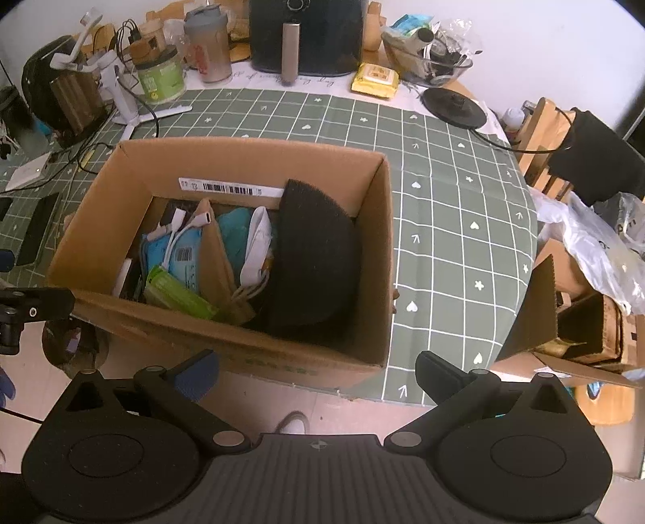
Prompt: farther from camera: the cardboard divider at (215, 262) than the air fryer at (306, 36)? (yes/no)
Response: no

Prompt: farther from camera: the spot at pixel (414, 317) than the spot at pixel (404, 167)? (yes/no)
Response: no

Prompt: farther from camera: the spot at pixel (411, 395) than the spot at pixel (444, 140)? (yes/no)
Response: no

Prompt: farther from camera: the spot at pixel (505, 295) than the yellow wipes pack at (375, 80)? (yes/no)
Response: no

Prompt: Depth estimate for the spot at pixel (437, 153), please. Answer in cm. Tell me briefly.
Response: About 47.2 centimetres from the camera.

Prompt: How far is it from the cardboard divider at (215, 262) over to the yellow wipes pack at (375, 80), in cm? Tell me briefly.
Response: 51.4 centimetres or so.

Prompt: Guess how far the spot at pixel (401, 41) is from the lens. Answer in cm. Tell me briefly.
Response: Somewhere near 44.5 centimetres.

